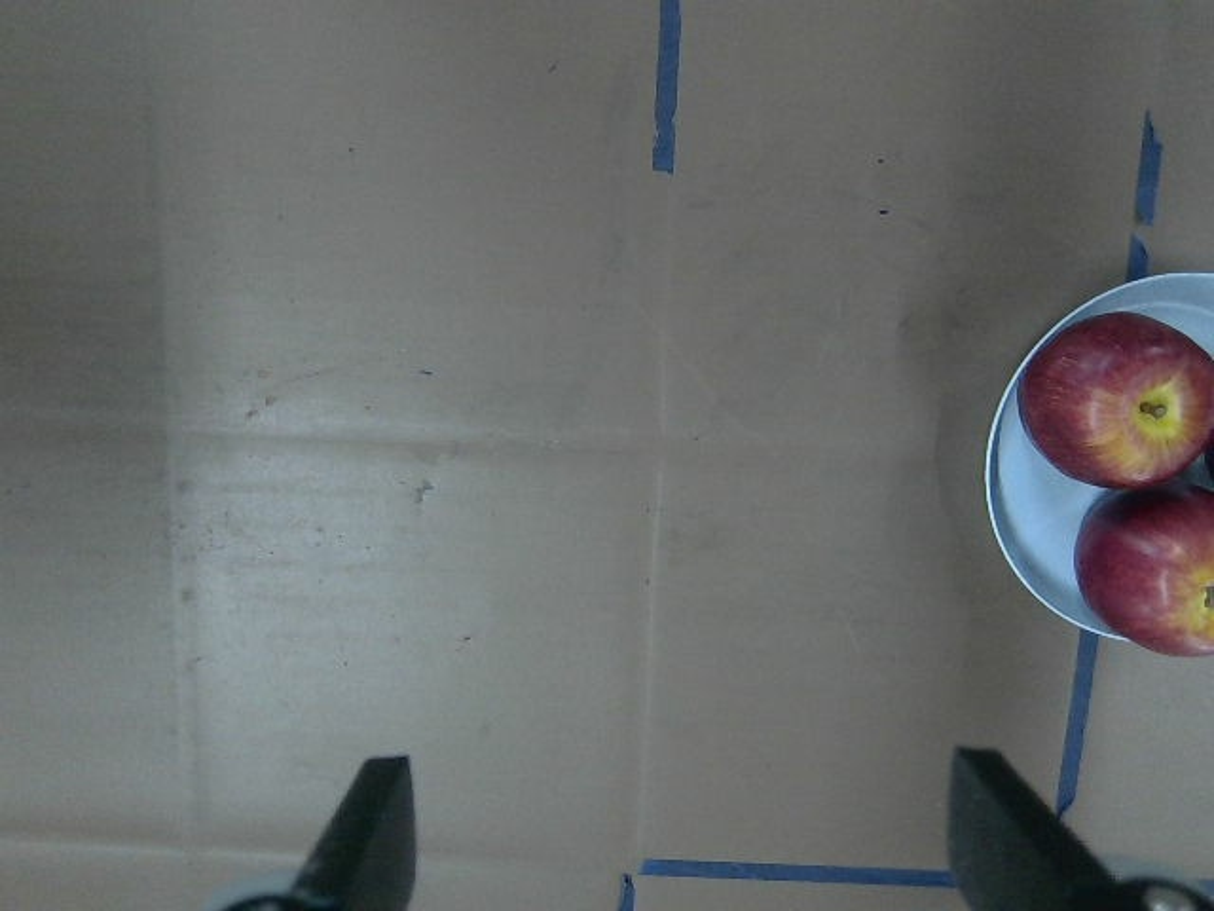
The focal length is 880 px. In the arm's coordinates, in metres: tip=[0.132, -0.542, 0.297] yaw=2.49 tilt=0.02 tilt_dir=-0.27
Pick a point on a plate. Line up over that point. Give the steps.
Plate: pixel (1015, 522)
Spot straight below the gripper: (648, 510)
Error right in the picture ≈ 0.189 m
Error up in the picture ≈ -0.008 m
Picture right, in the arm's axes = (cos(yaw), sin(yaw)) = (cos(2.49), sin(2.49)) = (-0.795, 0.606)
Picture up, in the arm's axes = (-sin(yaw), cos(yaw)) = (-0.606, -0.795)
Move = error right × picture right + error up × picture up = 0.189 × (-0.795, 0.606) + (-0.008) × (-0.606, -0.795) = (-0.145, 0.121) m
Target = tip + move = (0.132, -0.542) + (-0.145, 0.121) = (-0.013, -0.421) m
Distance to move = √((-0.145)² + 0.121²) = 0.189 m
Already lined up (within 0.02 m)? 0.189 ≥ 0.02, so no
